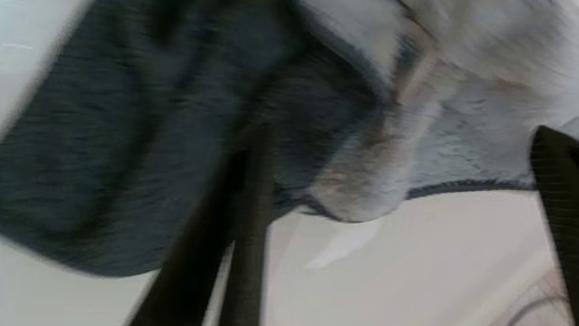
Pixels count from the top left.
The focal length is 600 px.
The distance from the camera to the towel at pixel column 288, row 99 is 18 cm.
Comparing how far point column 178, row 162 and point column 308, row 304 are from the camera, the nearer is point column 178, row 162.
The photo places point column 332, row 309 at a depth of 23 cm.
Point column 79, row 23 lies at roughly 18 cm from the camera.
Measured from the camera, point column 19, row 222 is 20 cm away.
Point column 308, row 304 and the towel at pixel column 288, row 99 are 9 cm apart.
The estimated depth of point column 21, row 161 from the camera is 19 cm.
